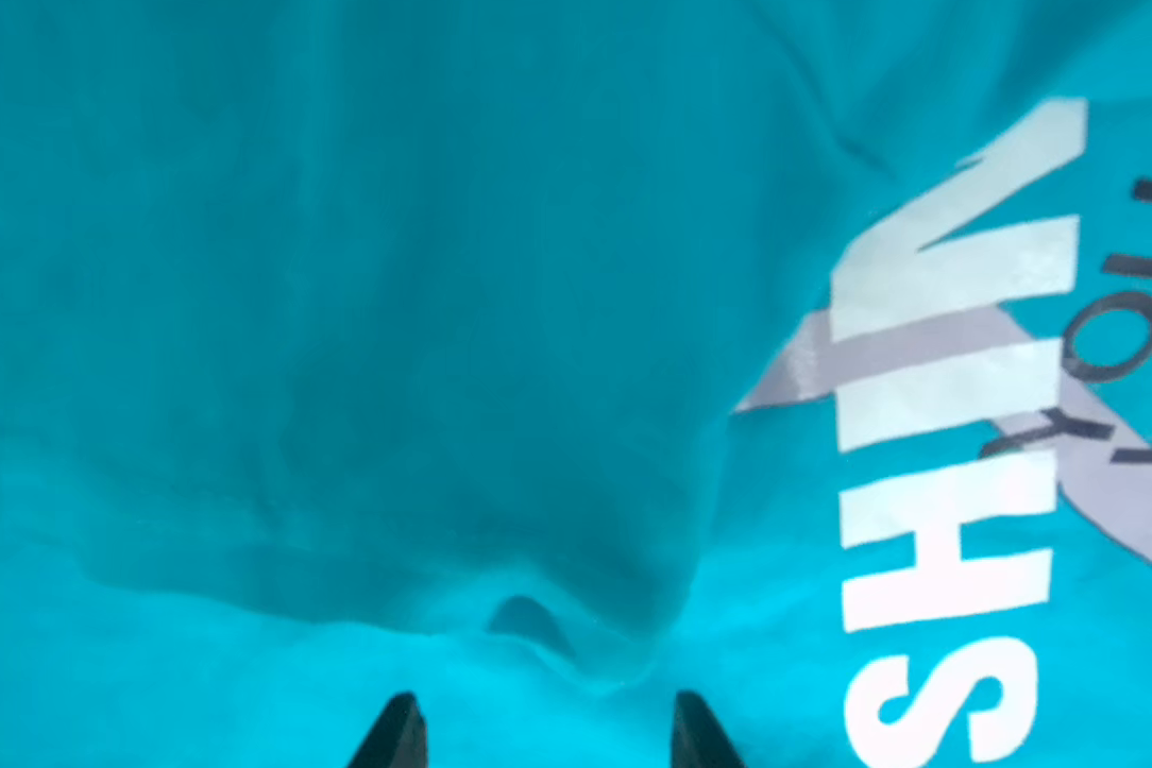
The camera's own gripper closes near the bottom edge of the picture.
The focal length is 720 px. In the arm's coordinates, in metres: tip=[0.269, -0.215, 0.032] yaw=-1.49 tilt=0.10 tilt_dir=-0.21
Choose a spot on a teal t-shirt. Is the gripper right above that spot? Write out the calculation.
Teal t-shirt: at (225, 135)
Going straight down, the gripper lands at: (534, 629)
Error right in the picture ≈ -0.036 m
Error up in the picture ≈ 0.071 m
Picture right, in the arm's axes = (cos(yaw), sin(yaw)) = (cos(-1.49), sin(-1.49)) = (0.081, -0.997)
Picture up, in the arm's axes = (-sin(yaw), cos(yaw)) = (0.997, 0.081)
Move = error right × picture right + error up × picture up = -0.036 × (0.081, -0.997) + 0.071 × (0.997, 0.081) = (0.068, 0.042) m
Goal = tip + move = (0.269, -0.215) + (0.068, 0.042) = (0.337, -0.173) m
Length of the move = √(0.068² + 0.042²) = 0.080 m
Lined up (within 0.02 m)? 0.080 ≥ 0.02, so no
